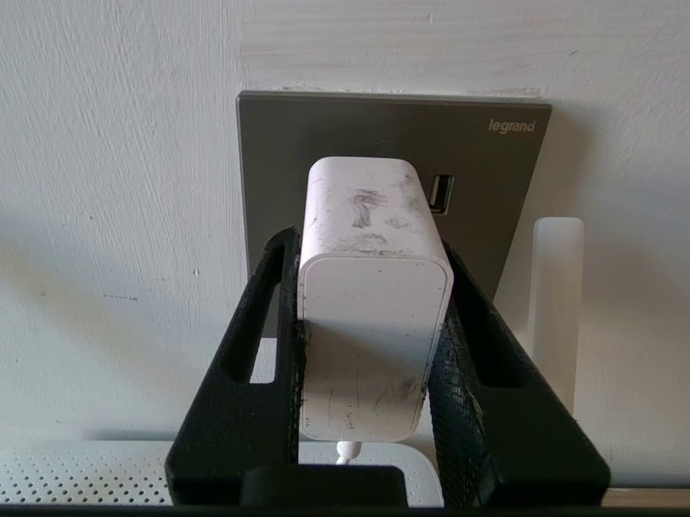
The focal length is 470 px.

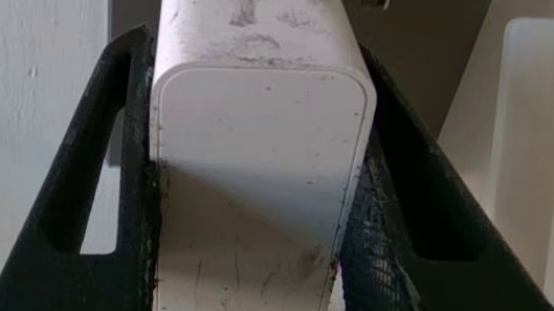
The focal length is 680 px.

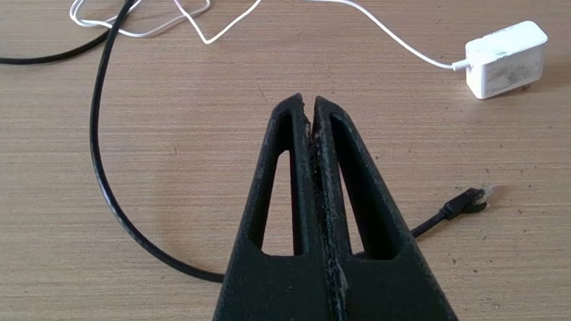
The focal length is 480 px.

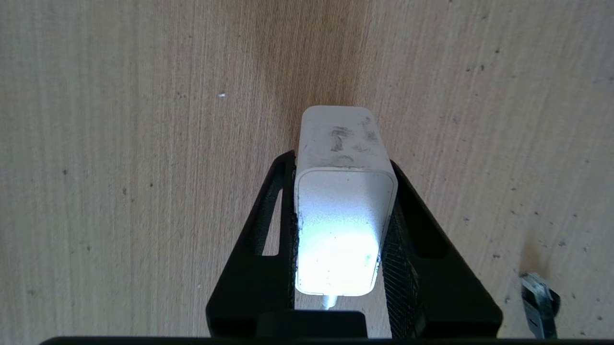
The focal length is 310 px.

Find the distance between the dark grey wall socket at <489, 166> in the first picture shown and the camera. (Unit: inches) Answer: 6 inches.
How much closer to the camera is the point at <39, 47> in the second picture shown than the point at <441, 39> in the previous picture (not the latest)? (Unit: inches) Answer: 11 inches.
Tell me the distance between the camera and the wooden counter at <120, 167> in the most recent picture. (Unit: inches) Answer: 6 inches.
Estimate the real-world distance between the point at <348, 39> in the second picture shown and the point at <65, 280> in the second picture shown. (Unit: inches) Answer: 2 inches.
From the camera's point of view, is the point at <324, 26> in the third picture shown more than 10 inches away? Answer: Yes.
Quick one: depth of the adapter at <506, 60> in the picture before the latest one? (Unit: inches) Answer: 15 inches.
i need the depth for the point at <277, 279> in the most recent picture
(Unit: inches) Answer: 3 inches.
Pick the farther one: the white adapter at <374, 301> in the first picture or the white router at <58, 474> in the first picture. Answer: The white router.
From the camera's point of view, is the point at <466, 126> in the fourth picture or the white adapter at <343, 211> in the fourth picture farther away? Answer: The point at <466, 126> in the fourth picture.
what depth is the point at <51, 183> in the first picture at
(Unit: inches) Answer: 6 inches.
